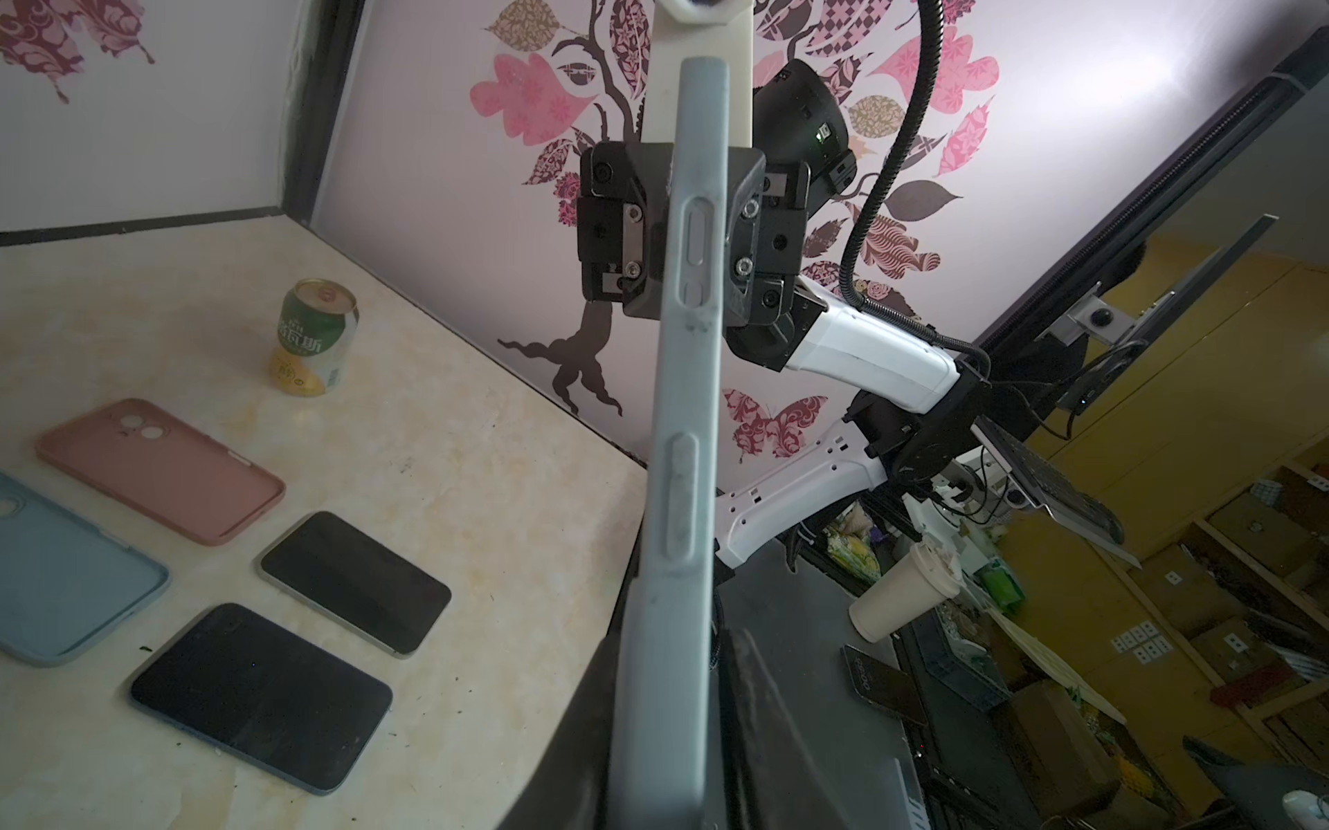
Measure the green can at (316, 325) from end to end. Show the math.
Actual size ≈ 12.2 cm
Edges: (301, 395), (327, 281)
Size in pixels = √((327 − 301)² + (395 − 281)²) = 117 px
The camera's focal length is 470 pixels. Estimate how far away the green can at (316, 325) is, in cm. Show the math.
Depth = focal length × actual size / size in pixels = 470 × 12.2 / 117 = 49.0 cm
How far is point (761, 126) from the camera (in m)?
0.257
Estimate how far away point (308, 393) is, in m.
0.522
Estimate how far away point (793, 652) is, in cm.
69.9
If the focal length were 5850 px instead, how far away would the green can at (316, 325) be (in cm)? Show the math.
Depth = focal length × actual size / size in pixels = 5850 × 12.2 / 117 = 610.0 cm
